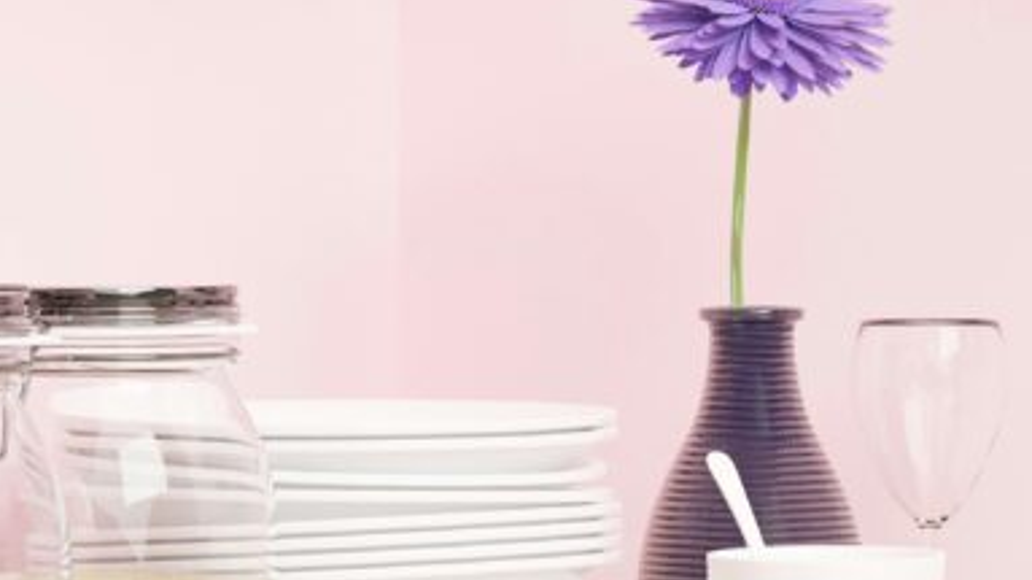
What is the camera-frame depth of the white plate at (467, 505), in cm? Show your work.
Opposite edges: (274, 502), (617, 502)
Physical span parallel to the image plane ≈ 15.4 cm
Apparent span = 617 − 274 = 343 px
Focal length ≈ 6540 px
Depth = focal length × physical span / apparent span = 6540 × 15.4 / 343 = 293.6 cm
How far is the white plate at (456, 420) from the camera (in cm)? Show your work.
Opposite edges: (251, 418), (616, 418)
Physical span parallel to the image plane ≈ 16.7 cm
Apparent span = 616 − 251 = 365 px
Depth = focal length × physical span / apparent span = 6540 × 16.7 / 365 = 299.2 cm
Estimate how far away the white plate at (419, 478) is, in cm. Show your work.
Opposite edges: (272, 482), (608, 478)
Physical span parallel to the image plane ≈ 15.1 cm
Apparent span = √((608 − 272)² + (482 − 478)²) = 336 px
Depth = focal length × physical span / apparent span = 6540 × 15.1 / 336 = 293.9 cm
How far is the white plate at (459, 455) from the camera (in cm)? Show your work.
Opposite edges: (270, 458), (602, 458)
Physical span parallel to the image plane ≈ 15.0 cm
Apparent span = 602 − 270 = 332 px
Depth = focal length × physical span / apparent span = 6540 × 15.0 / 332 = 295.5 cm
